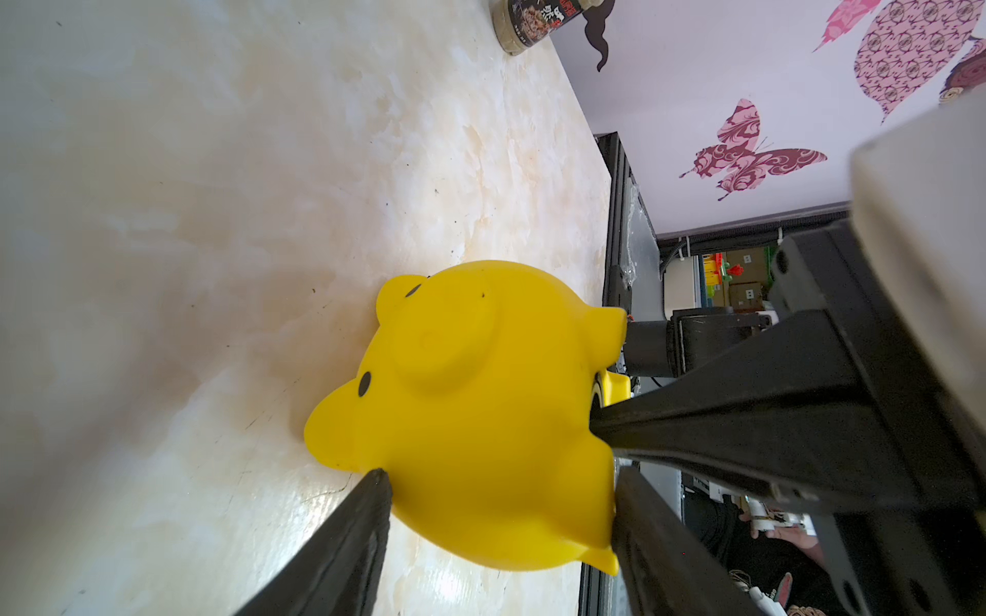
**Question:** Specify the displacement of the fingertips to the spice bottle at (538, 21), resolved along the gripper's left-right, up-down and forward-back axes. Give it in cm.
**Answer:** 3.4 to the right, 14.6 up, 27.0 forward

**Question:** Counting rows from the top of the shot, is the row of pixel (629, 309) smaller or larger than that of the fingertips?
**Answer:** smaller

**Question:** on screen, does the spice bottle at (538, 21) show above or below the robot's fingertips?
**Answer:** above

